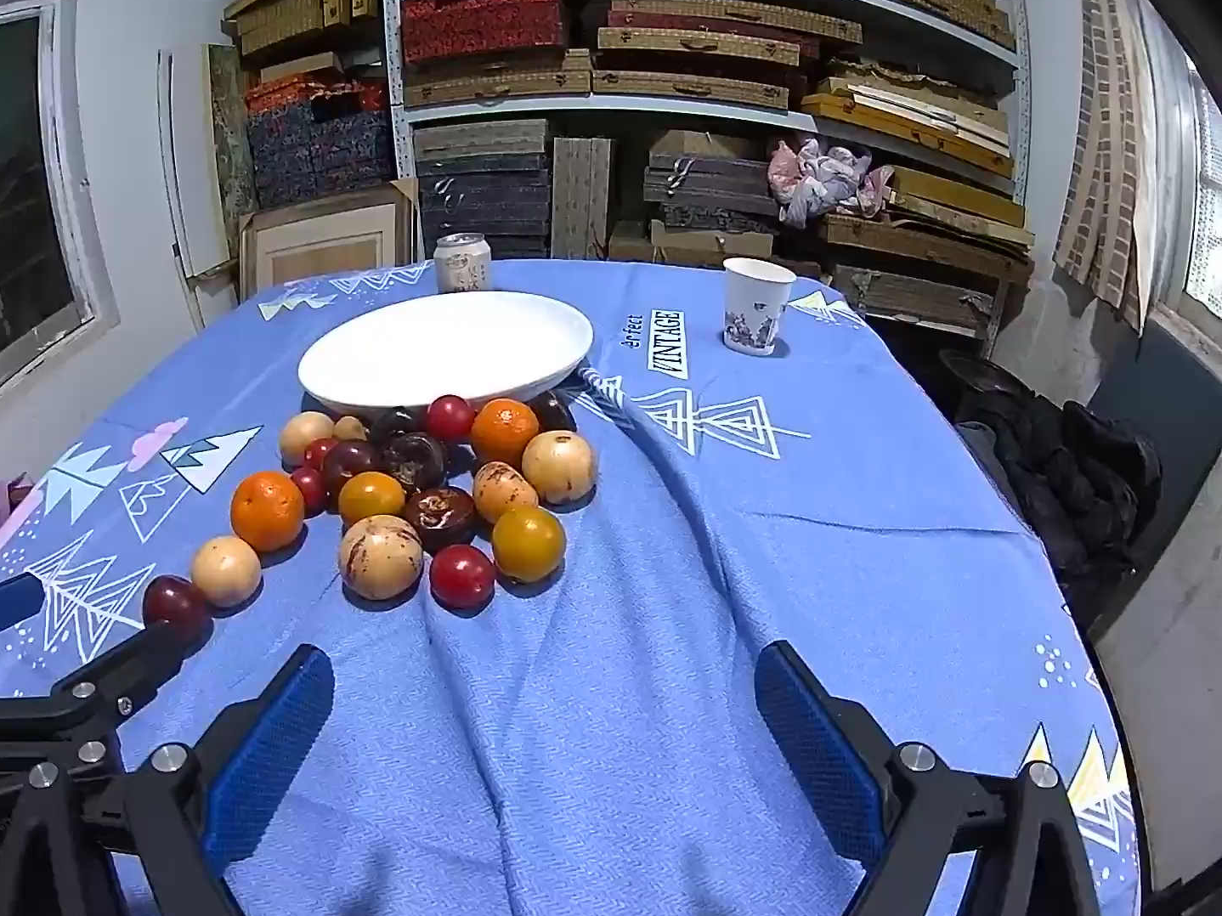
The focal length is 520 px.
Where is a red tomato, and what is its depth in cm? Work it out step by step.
Location: (461, 575)
Opposite edges: (463, 545), (463, 613)
Apparent span = 613 - 545 = 68 px
Real span ~ 3.2 cm
Distance from the camera = focal length * real span / apparent span = 520 * 3.2 / 68 = 24.5 cm
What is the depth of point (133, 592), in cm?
25.7
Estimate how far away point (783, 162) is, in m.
1.098
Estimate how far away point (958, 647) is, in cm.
20.7
